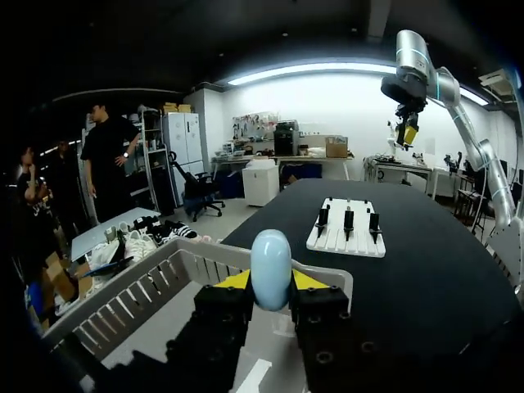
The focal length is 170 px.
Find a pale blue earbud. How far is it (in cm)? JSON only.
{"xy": [279, 266], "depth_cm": 8.8}
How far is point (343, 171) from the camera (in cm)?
305.9
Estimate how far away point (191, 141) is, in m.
3.10
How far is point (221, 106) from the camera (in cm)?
360.2
